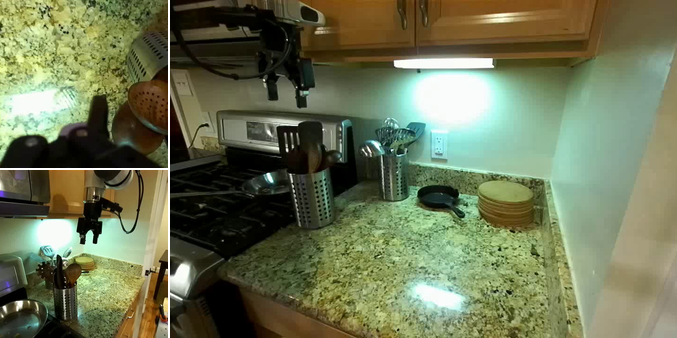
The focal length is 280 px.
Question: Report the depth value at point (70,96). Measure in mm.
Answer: 566mm

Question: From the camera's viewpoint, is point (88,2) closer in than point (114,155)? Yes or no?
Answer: no

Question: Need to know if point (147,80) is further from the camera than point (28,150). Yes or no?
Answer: yes

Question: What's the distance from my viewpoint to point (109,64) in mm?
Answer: 542mm

